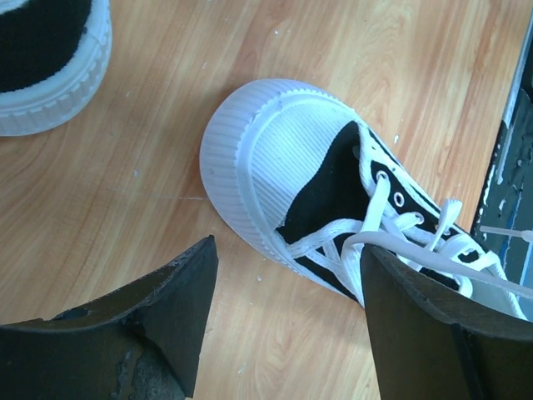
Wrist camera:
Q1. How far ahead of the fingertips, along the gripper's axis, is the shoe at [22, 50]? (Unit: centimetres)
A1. 0.7cm

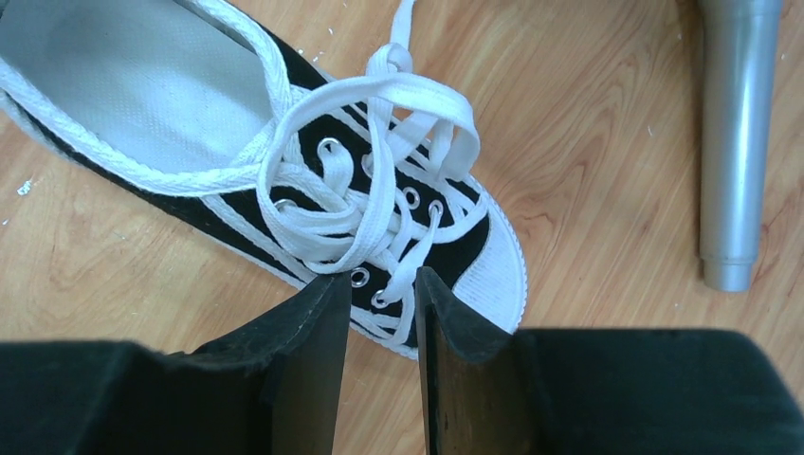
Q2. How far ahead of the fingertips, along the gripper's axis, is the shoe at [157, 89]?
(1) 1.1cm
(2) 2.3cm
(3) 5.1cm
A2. 3

